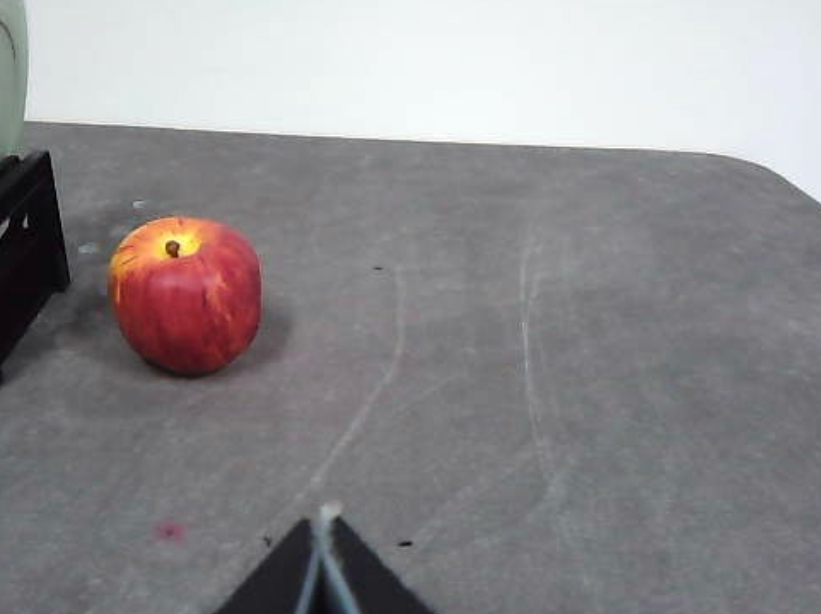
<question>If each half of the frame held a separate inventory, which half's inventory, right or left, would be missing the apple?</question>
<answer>Right</answer>
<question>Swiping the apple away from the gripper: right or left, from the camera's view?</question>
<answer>Left</answer>
